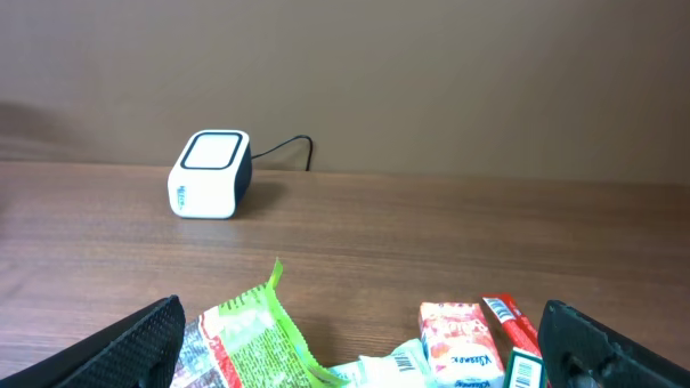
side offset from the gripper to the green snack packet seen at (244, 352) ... Left by 7.7 cm
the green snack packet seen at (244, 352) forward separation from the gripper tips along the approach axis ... 10.0 cm
